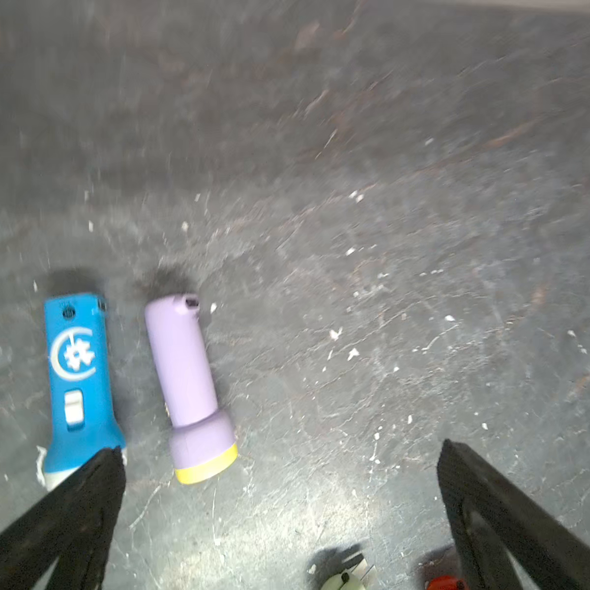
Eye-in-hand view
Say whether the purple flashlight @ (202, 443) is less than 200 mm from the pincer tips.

yep

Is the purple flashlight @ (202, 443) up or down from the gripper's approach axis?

down

